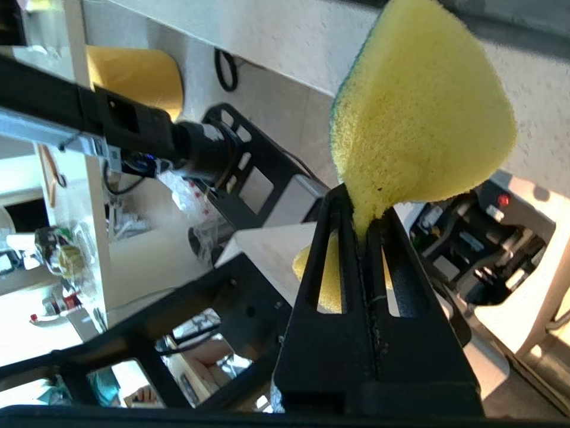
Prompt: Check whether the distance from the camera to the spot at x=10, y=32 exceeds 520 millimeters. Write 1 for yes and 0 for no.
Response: 1

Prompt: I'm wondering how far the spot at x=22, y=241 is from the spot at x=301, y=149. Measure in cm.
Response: 312.0 centimeters

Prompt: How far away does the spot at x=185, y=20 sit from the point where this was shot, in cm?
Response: 64.3 centimeters

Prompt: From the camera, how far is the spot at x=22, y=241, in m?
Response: 3.633 meters

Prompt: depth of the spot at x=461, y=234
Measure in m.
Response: 1.041 meters

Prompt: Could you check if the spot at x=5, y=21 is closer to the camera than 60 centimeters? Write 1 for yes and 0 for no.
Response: 0

